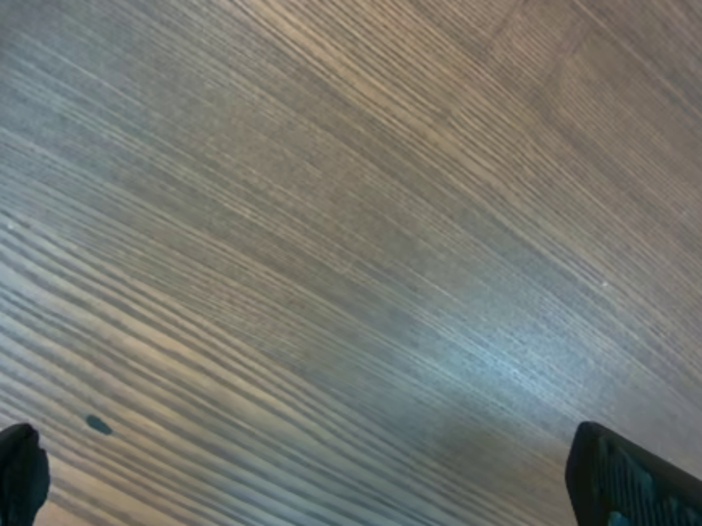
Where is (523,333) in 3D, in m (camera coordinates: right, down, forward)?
(0.092, 0.038, 0.291)

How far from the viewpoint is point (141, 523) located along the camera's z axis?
246 mm

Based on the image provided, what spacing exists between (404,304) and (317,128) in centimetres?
9.6

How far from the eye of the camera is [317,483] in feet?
0.887

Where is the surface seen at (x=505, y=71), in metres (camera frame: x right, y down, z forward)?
(0.074, -0.092, 0.258)

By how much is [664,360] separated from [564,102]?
169 millimetres

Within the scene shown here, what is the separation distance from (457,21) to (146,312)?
19.4cm

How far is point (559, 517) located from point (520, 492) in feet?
0.118

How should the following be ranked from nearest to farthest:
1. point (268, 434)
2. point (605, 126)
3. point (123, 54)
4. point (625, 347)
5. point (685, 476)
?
point (685, 476) → point (123, 54) → point (268, 434) → point (605, 126) → point (625, 347)

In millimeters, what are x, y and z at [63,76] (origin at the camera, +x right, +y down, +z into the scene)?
(-115, -75, 200)

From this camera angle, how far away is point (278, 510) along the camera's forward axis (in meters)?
0.267

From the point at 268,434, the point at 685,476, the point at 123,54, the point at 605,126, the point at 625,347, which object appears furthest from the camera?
the point at 625,347

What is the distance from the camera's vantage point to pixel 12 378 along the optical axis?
215mm

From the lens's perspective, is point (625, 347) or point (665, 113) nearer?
point (665, 113)

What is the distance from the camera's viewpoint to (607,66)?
27.5 centimetres

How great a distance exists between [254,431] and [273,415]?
0.012m

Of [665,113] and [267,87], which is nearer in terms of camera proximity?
[267,87]

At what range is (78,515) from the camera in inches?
9.26

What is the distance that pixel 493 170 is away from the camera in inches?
10.48

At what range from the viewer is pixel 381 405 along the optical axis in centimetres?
27.3

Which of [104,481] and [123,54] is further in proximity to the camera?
[104,481]

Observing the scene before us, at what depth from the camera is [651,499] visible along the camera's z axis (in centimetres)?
7.6

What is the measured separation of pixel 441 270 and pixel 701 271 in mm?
166
